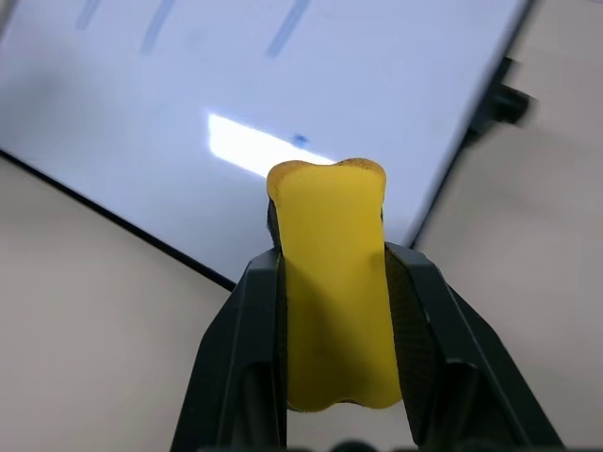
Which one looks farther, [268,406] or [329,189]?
[329,189]

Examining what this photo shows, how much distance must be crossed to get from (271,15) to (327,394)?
155mm

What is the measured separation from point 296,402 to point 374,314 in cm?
2.8

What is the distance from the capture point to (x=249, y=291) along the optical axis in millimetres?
76

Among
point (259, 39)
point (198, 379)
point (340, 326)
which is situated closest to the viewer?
point (198, 379)

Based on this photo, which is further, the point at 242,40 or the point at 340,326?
the point at 242,40

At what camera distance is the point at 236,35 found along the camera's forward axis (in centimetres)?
16.8

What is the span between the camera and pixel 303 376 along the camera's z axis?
0.088 meters

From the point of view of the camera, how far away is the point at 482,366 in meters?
0.062

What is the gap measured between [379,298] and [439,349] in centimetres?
3.0

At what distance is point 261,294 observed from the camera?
7.5 cm

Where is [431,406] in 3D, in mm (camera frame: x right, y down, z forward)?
(24, 33, 67)

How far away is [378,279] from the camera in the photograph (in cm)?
9.4

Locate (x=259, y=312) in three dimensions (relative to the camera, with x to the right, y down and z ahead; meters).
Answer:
(-0.007, 0.016, 0.070)

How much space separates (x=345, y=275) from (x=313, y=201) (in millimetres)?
20

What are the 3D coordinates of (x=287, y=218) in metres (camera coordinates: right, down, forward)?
(-0.002, -0.002, 0.095)

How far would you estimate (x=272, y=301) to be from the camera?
0.072 metres

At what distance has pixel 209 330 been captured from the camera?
2.67 inches

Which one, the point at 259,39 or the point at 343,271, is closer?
the point at 343,271

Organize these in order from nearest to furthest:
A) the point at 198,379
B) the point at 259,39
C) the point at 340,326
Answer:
the point at 198,379
the point at 340,326
the point at 259,39

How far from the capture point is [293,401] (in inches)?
3.43

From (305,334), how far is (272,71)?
0.119 m
